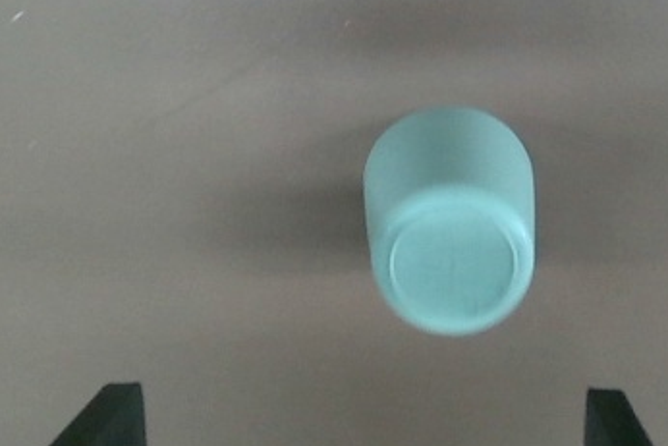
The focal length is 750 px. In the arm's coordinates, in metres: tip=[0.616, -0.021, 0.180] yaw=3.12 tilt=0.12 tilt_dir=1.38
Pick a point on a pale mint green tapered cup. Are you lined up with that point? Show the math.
Pale mint green tapered cup: pixel (448, 170)
Going straight down, the gripper lands at: (392, 245)
Offset right in the image: about 0.020 m
Offset up in the image: about 0.020 m
Image right, in the arm's axes = (cos(yaw), sin(yaw)) = (cos(3.12), sin(3.12)) = (-1.000, 0.022)
Image up, in the arm's axes = (-sin(yaw), cos(yaw)) = (-0.022, -1.000)
Move = offset right * image right + offset up * image up = 0.020 * (-1.000, 0.022) + 0.020 * (-0.022, -1.000) = (-0.020, -0.020) m
Goal = tip + move = (0.616, -0.021) + (-0.020, -0.020) = (0.596, -0.041) m
Length of the move = sqrt((-0.020)^2 + (-0.020)^2) = 0.028 m
Lined up (within 0.02 m)? 0.028 >= 0.02, so no
